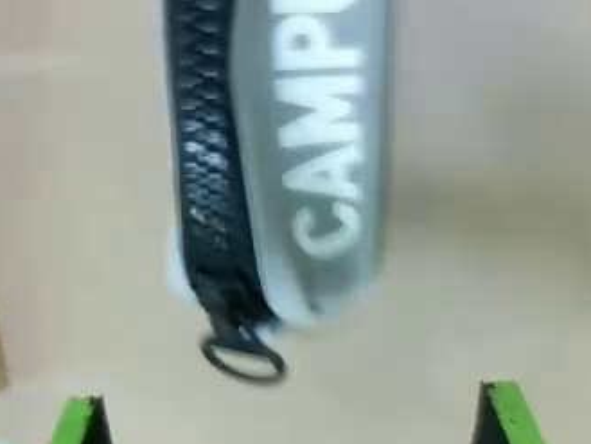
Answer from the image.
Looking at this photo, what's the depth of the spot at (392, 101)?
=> 29.0 centimeters.
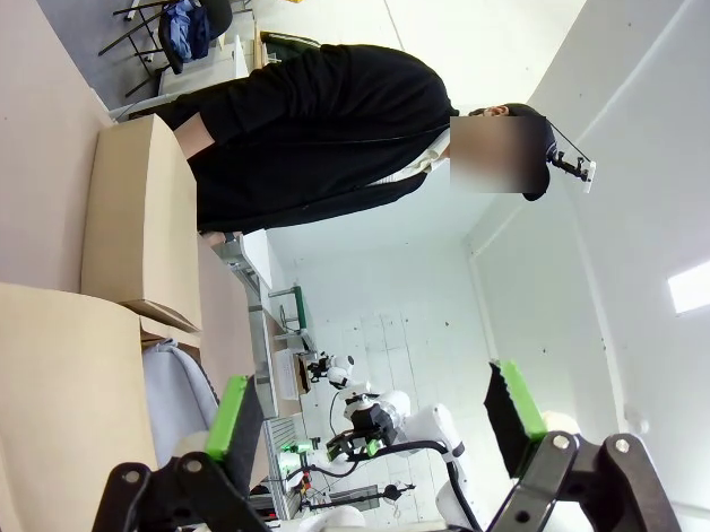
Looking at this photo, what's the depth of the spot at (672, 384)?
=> 170.1 centimeters.
